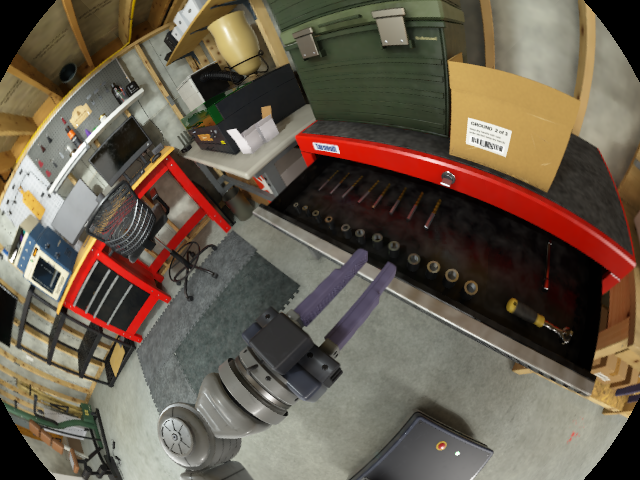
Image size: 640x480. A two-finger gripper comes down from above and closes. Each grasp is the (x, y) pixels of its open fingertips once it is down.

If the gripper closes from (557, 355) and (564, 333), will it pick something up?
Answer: No

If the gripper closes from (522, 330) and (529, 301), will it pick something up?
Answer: Yes

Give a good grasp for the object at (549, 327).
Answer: [[537, 307], [538, 338]]

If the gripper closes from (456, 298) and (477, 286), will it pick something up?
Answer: Yes

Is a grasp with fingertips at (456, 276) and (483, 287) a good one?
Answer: No

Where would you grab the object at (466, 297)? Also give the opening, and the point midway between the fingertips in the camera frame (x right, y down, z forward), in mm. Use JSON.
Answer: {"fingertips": [[458, 285], [475, 300]], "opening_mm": 50, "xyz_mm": [294, 105, 350]}

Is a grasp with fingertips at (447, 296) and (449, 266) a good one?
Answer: Yes

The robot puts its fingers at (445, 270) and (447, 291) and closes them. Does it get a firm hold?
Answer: Yes

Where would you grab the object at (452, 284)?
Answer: [[446, 296], [451, 266]]

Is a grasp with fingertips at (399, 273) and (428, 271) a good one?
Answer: No

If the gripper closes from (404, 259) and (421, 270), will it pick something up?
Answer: Yes

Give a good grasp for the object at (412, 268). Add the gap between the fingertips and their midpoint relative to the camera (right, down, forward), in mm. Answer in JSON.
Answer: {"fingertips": [[402, 263], [423, 266]], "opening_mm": 46, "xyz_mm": [198, 53, 426]}

